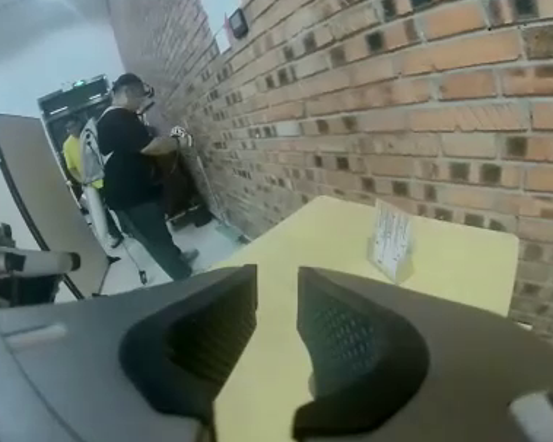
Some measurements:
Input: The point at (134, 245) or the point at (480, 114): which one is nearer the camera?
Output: The point at (480, 114)
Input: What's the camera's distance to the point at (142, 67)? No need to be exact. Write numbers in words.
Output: Two hundred seventeen centimetres
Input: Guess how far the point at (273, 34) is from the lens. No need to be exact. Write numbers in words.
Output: Fifty-one centimetres
